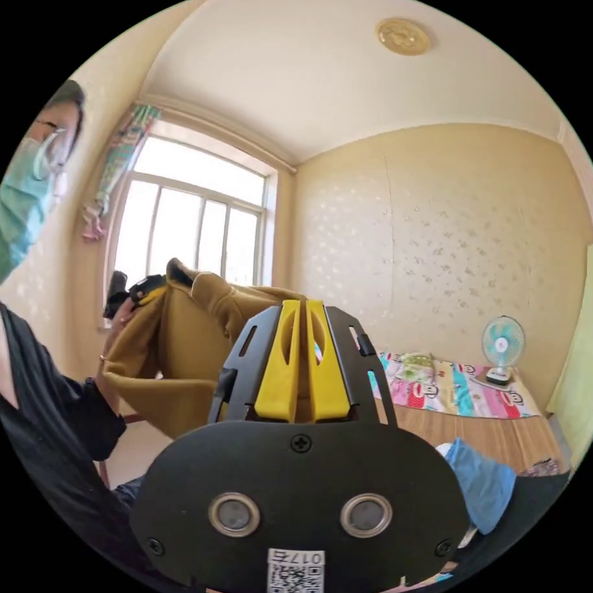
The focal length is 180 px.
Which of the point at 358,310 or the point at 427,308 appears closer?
the point at 427,308

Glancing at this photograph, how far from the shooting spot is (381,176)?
1.59m

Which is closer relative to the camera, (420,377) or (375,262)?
(420,377)

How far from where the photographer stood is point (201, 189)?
1.77 m

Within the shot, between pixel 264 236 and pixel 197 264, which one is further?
pixel 264 236

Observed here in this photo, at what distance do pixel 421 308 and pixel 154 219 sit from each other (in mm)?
2753

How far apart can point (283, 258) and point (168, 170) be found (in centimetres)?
183.8

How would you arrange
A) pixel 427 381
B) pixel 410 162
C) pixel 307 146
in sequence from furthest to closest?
pixel 307 146, pixel 410 162, pixel 427 381

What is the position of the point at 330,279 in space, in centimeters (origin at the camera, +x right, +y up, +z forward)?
(39.1, 20.6, 210.1)

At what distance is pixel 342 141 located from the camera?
1.76m

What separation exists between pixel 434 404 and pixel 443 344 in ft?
2.48

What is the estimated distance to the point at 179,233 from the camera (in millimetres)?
1657

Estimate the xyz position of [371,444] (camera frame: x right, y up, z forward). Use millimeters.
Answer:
(22, -44, 40)

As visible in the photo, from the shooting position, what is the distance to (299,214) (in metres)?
2.38

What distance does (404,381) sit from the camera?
110.8 cm

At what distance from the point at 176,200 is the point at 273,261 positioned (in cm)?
139.2

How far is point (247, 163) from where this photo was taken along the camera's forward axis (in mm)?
2054

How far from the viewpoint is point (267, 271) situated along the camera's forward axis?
7.784ft

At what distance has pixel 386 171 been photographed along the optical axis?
154.6cm

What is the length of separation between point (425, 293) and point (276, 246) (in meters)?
1.83

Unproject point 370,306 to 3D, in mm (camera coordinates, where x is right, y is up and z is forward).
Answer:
(764, -103, 1779)

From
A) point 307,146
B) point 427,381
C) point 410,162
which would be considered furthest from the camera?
point 307,146

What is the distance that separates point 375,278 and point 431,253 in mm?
610
